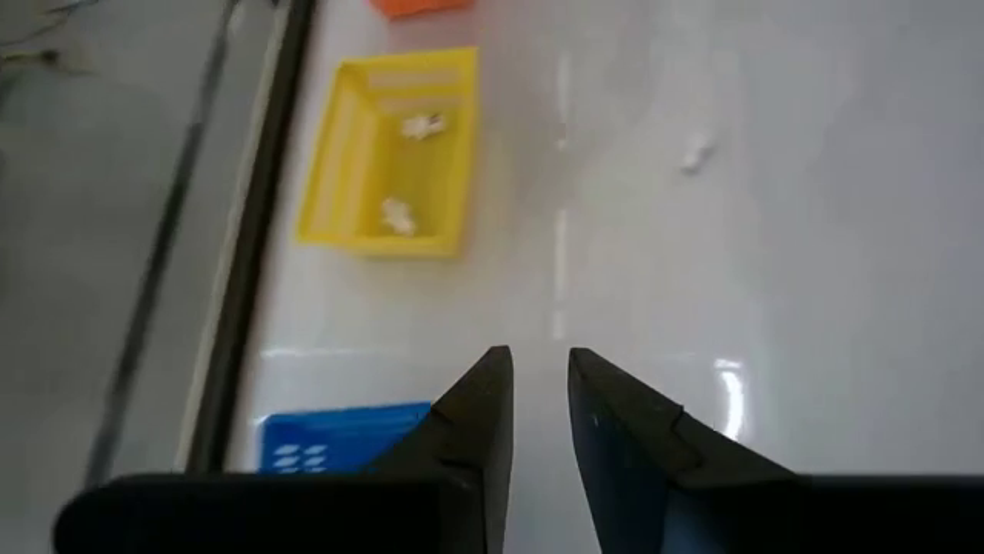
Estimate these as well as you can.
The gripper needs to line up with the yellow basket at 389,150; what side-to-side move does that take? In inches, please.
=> left by 3.9
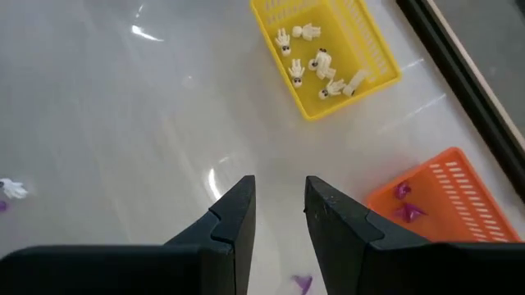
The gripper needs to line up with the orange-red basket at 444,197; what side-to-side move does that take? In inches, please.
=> right by 8.1
